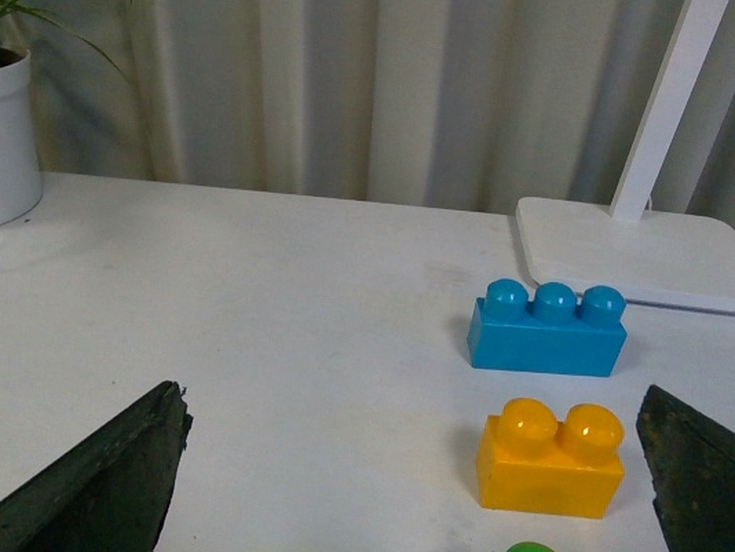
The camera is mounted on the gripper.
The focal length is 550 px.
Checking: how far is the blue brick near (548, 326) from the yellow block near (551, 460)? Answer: 115 mm
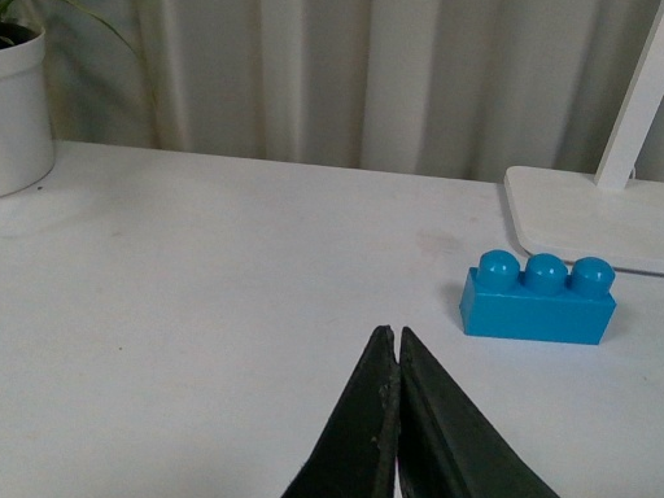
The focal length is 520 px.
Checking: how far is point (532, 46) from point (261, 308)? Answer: 414 mm
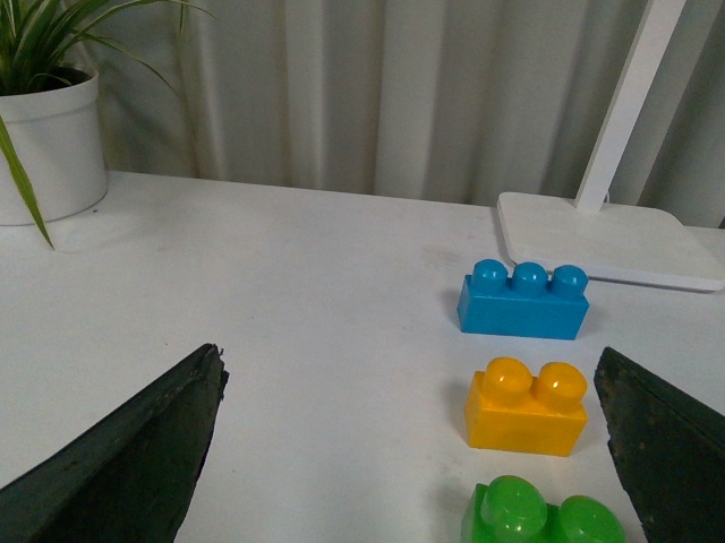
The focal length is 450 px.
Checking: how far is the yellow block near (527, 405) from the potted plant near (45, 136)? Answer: 495 mm
